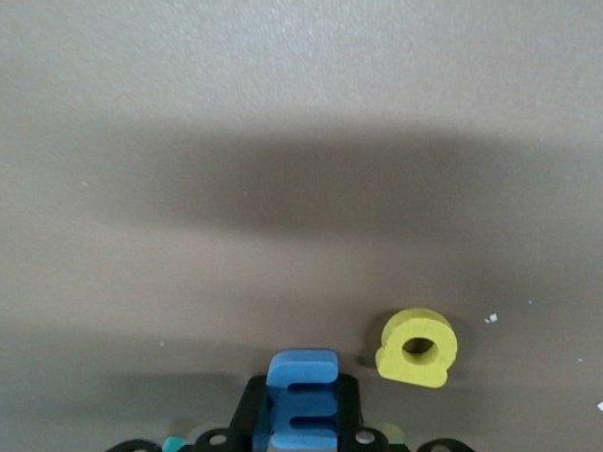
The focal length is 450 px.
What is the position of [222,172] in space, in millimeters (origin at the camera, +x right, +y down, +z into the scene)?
(-24, -16, 136)

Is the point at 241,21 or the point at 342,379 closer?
the point at 241,21

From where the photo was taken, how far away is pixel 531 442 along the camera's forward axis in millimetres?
159

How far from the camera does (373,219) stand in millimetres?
138

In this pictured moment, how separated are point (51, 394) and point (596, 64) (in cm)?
20.8

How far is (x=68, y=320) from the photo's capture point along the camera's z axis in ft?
0.504

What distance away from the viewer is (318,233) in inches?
5.53

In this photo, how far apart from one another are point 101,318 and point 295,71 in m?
0.103

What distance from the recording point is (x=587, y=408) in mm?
154

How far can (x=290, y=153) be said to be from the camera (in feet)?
0.439

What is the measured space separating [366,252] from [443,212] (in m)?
0.027

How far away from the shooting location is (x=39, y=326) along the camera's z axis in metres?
0.155

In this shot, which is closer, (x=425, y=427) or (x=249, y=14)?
(x=249, y=14)

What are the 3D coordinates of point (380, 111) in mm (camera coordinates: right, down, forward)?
(23, -33, 129)

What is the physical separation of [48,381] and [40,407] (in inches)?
0.49

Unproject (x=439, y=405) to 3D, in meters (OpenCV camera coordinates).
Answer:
(0.050, 0.065, 0.157)

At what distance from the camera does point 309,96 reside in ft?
0.423

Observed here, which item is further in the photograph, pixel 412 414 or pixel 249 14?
pixel 412 414

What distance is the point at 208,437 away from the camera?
0.388ft

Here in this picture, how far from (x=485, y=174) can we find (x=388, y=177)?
2.9 centimetres
